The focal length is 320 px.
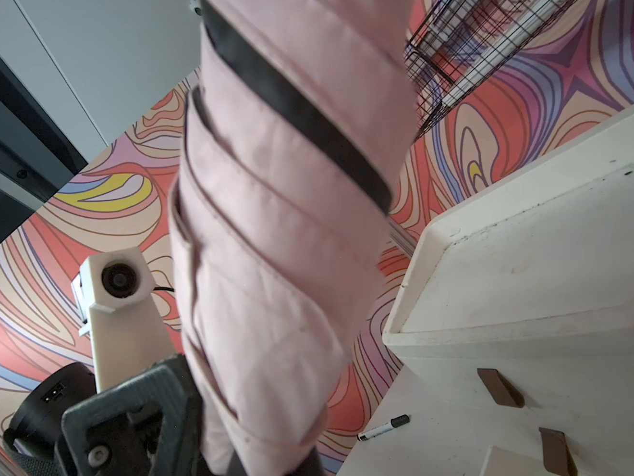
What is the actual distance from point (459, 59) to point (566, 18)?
0.424 feet

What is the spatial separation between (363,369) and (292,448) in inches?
34.20

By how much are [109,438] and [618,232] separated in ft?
1.162

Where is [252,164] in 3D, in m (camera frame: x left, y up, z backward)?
(0.013, 0.013, -0.061)

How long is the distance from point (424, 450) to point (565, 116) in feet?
1.832

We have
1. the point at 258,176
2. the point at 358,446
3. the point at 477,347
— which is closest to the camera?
the point at 258,176

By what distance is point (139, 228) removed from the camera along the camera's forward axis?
782 millimetres

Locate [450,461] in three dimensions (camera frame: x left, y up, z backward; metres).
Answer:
(-0.211, -0.338, -0.539)

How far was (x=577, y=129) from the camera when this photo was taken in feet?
1.851

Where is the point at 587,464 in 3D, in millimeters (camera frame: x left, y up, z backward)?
(-249, -198, -330)

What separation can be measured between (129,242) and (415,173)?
727 millimetres

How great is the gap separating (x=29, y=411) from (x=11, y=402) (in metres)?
0.689

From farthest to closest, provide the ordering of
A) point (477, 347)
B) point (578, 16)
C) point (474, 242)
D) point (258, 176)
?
point (578, 16) > point (474, 242) > point (477, 347) > point (258, 176)

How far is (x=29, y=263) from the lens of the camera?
690 mm

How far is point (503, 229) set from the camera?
405 millimetres

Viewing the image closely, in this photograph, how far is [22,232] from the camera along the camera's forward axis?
70.2cm

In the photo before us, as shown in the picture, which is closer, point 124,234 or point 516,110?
point 516,110

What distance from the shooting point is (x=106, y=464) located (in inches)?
4.68

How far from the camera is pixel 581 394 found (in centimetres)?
27.0

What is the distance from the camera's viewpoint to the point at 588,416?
11.17 inches

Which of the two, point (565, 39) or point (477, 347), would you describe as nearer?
point (477, 347)

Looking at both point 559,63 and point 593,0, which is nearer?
point 593,0

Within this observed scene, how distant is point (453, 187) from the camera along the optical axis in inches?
30.99
